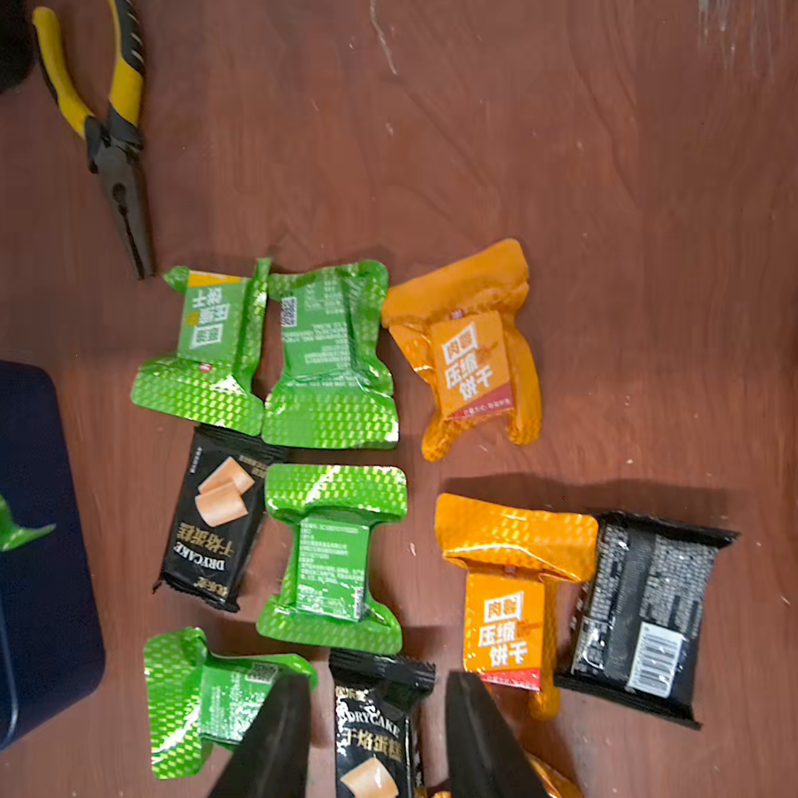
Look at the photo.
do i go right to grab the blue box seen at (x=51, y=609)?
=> nope
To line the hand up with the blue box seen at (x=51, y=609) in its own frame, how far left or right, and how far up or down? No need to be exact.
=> left by 17 centimeters / down by 10 centimeters
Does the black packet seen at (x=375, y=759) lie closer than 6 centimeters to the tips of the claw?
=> nope
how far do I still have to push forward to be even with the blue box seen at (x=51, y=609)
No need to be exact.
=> 12 centimeters
